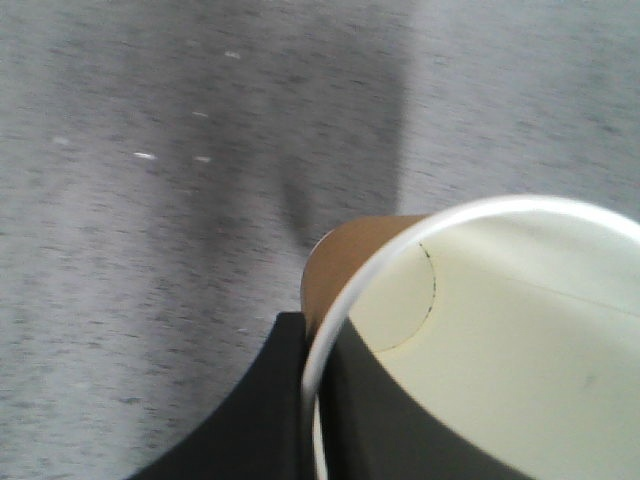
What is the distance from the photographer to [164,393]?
0.818 feet

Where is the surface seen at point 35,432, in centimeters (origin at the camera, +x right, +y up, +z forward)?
(-13.3, -10.4, 24.0)

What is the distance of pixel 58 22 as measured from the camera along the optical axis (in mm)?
249

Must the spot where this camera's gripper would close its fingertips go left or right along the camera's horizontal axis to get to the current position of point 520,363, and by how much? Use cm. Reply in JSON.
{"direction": "right", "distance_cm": 6.1}

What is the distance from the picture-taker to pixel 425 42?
27.6 cm

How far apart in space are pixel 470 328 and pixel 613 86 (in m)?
0.21

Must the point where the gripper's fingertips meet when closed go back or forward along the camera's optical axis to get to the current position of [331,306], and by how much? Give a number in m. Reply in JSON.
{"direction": "back", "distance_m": 0.030}

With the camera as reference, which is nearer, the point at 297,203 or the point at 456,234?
the point at 456,234

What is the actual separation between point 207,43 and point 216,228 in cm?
9.7

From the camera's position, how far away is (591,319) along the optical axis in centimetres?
12.8

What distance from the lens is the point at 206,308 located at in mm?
253

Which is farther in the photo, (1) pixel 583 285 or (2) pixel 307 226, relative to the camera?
(2) pixel 307 226

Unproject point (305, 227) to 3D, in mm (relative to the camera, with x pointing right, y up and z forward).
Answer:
(-2, -5, 262)

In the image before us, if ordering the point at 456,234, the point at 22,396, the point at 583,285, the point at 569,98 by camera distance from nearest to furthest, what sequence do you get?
the point at 583,285
the point at 456,234
the point at 22,396
the point at 569,98

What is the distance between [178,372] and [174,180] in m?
0.10

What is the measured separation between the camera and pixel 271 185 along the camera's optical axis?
10.25 inches

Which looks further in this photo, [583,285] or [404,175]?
[404,175]

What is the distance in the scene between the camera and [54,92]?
247mm

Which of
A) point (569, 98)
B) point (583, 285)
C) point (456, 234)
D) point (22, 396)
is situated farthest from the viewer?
point (569, 98)

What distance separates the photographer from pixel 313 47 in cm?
26.7

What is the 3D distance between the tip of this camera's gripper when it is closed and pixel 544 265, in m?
0.07

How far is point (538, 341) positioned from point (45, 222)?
22.3 centimetres

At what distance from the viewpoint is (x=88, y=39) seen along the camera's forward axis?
25.0 cm

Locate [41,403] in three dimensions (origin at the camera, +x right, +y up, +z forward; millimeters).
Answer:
(-130, -90, 241)

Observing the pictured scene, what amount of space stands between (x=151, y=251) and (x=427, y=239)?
0.451 feet

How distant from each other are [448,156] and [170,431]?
0.675 feet

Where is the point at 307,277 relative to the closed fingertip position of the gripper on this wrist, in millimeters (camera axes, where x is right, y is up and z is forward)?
(-1, 9, 54)
